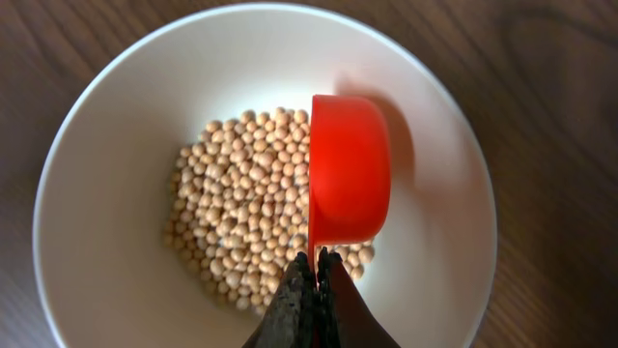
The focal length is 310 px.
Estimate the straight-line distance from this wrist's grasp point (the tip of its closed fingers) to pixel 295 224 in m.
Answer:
0.078

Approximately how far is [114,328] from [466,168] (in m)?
0.154

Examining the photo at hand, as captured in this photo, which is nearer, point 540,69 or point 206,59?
point 206,59

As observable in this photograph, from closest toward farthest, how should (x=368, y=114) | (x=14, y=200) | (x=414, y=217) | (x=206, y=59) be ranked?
(x=368, y=114) → (x=206, y=59) → (x=414, y=217) → (x=14, y=200)

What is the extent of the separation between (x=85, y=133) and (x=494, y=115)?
239 millimetres

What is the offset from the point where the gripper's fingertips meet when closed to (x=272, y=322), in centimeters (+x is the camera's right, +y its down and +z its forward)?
(-0.7, -0.4, -3.0)

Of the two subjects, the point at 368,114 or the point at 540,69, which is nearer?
the point at 368,114

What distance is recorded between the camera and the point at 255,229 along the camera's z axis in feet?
0.557

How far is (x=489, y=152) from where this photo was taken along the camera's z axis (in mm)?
217

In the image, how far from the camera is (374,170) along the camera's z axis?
0.102 m

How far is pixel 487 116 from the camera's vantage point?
0.712 ft

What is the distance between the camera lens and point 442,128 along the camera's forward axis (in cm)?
11.9

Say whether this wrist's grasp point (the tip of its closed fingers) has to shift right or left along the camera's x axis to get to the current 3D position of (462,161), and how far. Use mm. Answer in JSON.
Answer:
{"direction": "right", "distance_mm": 59}

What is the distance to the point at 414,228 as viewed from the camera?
0.507ft

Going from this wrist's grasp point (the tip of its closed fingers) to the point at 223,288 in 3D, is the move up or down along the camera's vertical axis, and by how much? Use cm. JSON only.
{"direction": "down", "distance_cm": 2.8}

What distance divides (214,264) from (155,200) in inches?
1.80

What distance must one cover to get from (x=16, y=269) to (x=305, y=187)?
8.16 inches

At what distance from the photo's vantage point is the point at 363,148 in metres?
0.103

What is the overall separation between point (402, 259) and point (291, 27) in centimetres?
12.0

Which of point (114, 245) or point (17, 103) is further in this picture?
point (17, 103)

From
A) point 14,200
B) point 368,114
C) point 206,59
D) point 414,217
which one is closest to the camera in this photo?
point 368,114

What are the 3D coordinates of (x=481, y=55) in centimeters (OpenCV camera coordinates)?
(12.3, -8.2, 21.8)

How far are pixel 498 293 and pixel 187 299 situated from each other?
0.202m

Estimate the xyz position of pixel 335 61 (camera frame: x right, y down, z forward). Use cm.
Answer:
(1.3, -4.7, 13.3)

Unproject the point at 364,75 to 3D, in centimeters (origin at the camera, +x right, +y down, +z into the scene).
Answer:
(2.4, -4.0, 13.1)

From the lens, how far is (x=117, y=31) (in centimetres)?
21.4

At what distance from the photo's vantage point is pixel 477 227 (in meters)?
0.117
